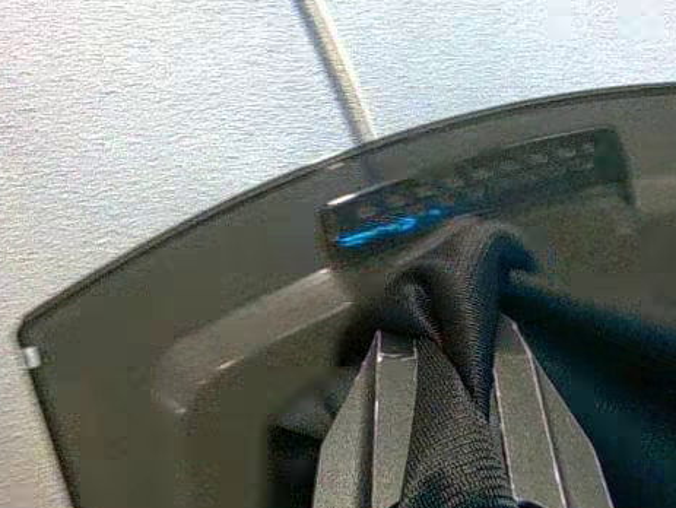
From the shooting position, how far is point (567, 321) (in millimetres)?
97

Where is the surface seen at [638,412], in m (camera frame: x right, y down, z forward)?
(0.048, 0.025, 0.093)

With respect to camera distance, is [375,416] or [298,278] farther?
[298,278]

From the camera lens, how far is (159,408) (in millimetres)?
255

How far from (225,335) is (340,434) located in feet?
0.638

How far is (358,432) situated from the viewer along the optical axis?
0.074 m

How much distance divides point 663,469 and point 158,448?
20.7cm

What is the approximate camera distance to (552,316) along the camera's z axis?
0.322 feet

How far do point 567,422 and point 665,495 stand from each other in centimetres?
3.3

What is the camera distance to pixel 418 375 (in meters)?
0.082

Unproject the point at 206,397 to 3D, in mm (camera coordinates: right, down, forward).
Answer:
(-56, 61, 256)

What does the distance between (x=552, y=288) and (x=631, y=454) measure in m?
0.029

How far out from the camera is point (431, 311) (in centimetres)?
9.2

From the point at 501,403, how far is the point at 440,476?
0.051 ft

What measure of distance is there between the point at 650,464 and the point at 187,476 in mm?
196

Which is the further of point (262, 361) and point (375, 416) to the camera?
point (262, 361)

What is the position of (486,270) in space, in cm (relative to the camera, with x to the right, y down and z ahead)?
(2.4, 0.3, 9.5)

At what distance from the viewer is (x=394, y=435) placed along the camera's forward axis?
7.5 centimetres

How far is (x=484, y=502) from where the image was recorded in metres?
0.063

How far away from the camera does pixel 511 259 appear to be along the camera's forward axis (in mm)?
103
